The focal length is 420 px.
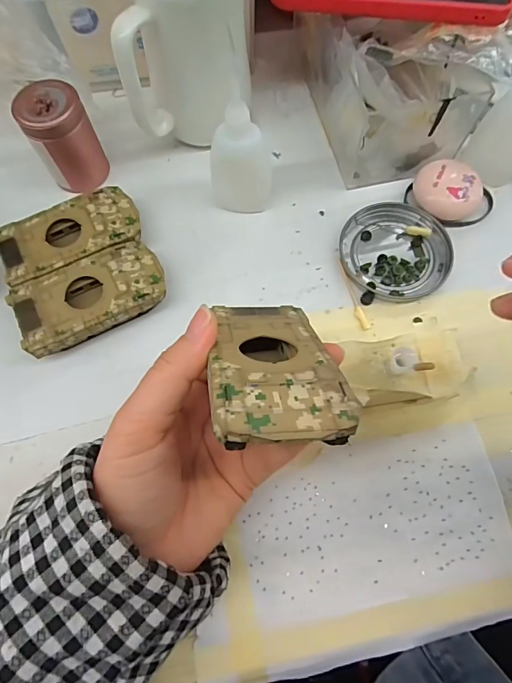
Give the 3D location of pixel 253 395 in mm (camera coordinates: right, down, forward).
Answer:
(-1, 19, 146)

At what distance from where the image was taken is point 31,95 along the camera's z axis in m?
0.285

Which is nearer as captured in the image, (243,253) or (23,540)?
(23,540)

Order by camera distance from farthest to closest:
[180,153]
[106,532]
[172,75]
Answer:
[180,153], [172,75], [106,532]

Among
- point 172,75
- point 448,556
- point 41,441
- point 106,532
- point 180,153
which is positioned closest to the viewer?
point 106,532

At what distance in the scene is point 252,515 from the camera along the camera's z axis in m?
0.249

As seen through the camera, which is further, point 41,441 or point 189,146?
point 189,146

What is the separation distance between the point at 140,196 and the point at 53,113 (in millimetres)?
77

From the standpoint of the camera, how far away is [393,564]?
240 mm

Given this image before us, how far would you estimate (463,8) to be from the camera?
11.32 inches

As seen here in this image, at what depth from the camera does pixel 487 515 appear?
24.8cm

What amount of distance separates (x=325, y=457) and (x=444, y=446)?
7.5 cm

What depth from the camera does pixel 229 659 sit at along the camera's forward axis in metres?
0.224

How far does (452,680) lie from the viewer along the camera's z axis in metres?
0.360

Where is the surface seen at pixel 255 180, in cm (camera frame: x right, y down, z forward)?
(0.0, -11.5, 29.9)

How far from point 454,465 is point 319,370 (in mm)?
153

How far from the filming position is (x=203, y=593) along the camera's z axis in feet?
0.565

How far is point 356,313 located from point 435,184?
11.3 centimetres

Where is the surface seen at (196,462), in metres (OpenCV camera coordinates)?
(-0.029, 0.060, 0.207)

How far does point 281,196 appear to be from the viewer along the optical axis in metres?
0.333

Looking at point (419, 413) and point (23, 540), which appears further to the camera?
point (419, 413)

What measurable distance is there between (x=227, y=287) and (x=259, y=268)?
0.029m
